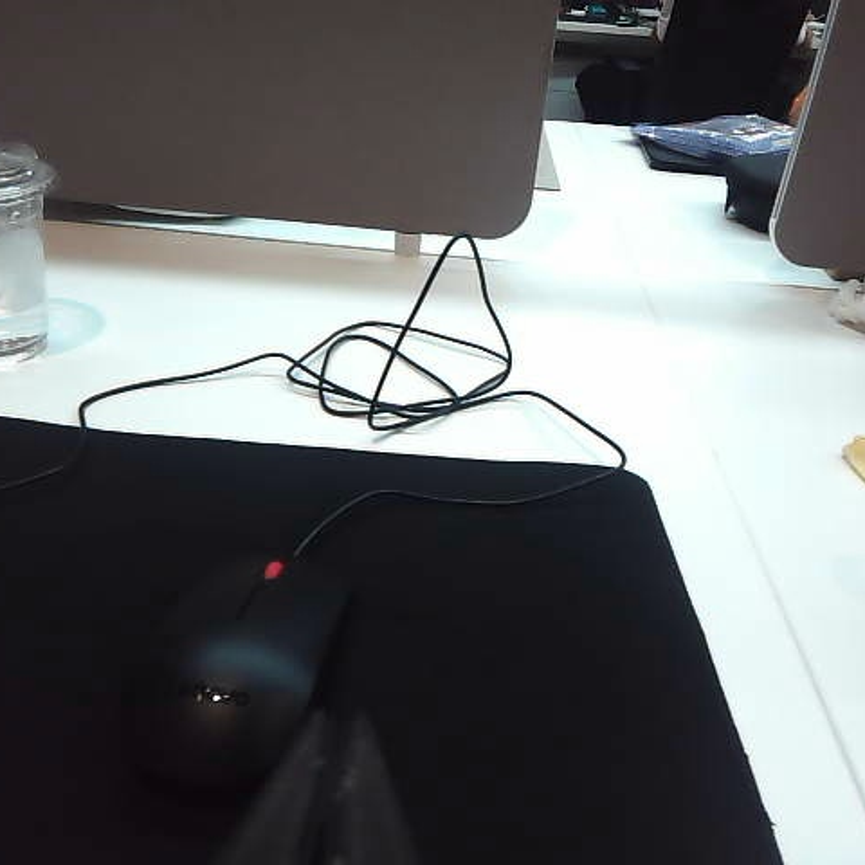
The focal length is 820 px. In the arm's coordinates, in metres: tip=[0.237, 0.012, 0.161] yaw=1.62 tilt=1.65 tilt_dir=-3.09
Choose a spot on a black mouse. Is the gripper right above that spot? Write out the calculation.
Black mouse: at (238, 667)
Where the gripper would land: below the picture
Offset right in the picture: about -0.043 m
Offset up in the picture: about 0.130 m
Picture right, in the arm's axes = (cos(yaw), sin(yaw)) = (cos(1.62), sin(1.62)) = (-0.049, 0.999)
Picture up, in the arm's axes = (-sin(yaw), cos(yaw)) = (-0.999, -0.049)
Move = offset right * picture right + offset up * picture up = -0.043 * (-0.049, 0.999) + 0.130 * (-0.999, -0.049) = (-0.128, -0.049) m
New position = tip + move = (0.237, 0.012) + (-0.128, -0.049) = (0.109, -0.037) m
Length of the move = sqrt((-0.128)^2 + (-0.049)^2) = 0.137 m
Lined up (within 0.02 m)? 0.137 >= 0.02, so no
